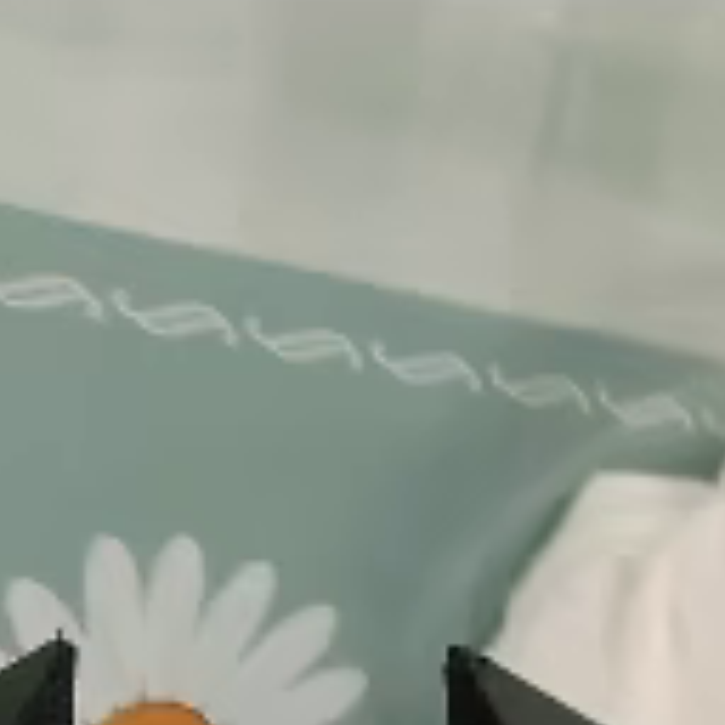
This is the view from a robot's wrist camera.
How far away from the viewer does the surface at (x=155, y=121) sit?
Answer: 335 mm
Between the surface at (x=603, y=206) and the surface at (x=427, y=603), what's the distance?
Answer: 119 mm
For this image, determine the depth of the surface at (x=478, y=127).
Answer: 369 mm
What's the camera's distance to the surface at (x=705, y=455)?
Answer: 392 mm
